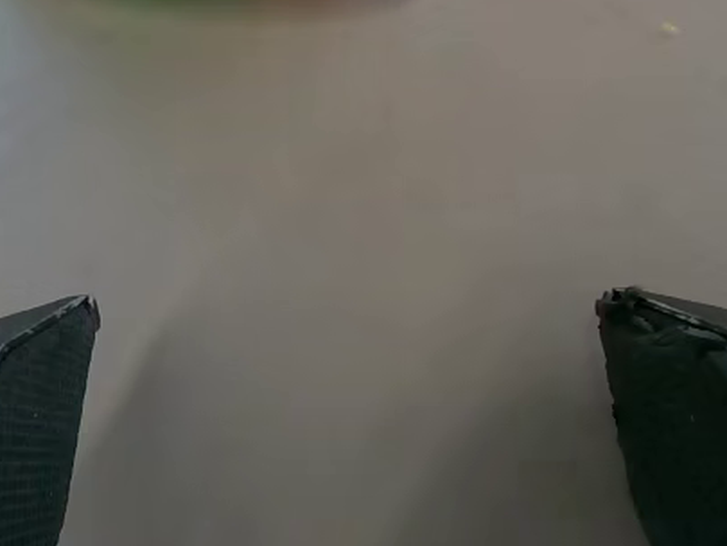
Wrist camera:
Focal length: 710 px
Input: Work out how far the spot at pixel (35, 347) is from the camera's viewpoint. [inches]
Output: 3.0 in
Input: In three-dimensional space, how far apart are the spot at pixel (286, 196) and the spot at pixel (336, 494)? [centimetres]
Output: 5.8 cm
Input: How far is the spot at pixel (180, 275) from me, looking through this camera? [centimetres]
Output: 12.4 cm
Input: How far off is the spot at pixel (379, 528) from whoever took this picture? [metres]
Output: 0.095 m
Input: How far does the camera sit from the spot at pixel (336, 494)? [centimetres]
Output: 9.8 cm
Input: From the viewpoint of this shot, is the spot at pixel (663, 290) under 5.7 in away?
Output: Yep
